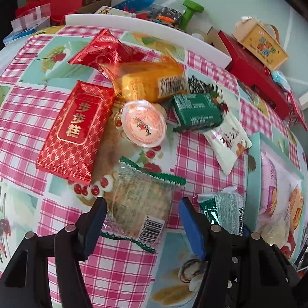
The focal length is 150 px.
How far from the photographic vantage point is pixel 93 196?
4.86 inches

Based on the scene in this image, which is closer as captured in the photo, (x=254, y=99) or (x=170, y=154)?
(x=170, y=154)

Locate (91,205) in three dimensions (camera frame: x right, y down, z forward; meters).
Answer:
(-0.057, 0.047, 0.121)

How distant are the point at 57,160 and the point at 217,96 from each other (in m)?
0.25

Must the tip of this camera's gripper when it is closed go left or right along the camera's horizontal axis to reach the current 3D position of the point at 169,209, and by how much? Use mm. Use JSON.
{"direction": "right", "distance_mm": 27}

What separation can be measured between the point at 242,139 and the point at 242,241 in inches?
6.71

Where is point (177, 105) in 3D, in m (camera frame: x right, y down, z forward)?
(0.028, -0.055, 0.156)

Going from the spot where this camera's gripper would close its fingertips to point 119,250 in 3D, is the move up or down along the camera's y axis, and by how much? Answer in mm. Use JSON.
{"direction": "down", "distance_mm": 49}

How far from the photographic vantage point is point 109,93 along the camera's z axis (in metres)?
0.15

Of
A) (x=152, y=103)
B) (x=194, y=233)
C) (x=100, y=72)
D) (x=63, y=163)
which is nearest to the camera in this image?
(x=194, y=233)

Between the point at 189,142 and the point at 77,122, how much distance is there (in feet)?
0.43

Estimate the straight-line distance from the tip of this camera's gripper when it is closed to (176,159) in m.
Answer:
0.06

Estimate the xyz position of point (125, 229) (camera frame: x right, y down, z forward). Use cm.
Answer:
(-2.3, 6.4, 11.1)

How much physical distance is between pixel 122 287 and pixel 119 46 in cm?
25.8

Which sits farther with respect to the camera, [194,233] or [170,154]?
[170,154]

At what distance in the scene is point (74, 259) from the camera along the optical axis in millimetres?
45

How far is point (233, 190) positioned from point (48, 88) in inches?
10.62

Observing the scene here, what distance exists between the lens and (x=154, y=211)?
0.409ft

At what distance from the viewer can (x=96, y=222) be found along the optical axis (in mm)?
79

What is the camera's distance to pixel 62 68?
151mm

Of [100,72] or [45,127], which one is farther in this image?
[100,72]

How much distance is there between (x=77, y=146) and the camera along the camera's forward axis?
0.12 m

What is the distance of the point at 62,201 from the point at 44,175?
3.3cm

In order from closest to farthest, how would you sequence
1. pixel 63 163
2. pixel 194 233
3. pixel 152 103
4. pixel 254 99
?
pixel 194 233 < pixel 63 163 < pixel 152 103 < pixel 254 99

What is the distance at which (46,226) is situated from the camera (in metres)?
0.10

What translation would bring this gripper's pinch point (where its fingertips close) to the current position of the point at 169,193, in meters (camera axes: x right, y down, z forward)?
(0.026, -0.005, 0.008)

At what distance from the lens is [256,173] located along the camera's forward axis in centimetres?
17.7
